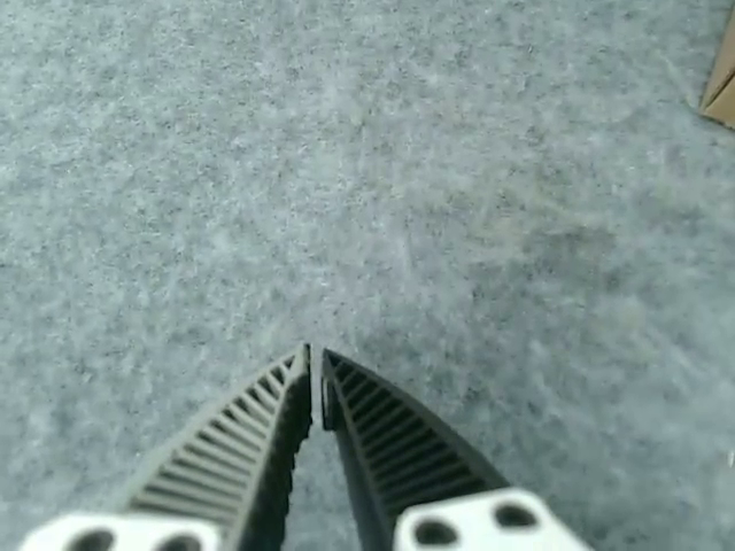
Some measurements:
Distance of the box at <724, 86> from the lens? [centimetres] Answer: around 16.2cm
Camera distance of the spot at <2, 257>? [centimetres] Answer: around 17.5cm
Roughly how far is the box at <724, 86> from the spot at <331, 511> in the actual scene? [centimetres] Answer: around 17.5cm
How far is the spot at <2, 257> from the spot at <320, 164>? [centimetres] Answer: around 11.2cm
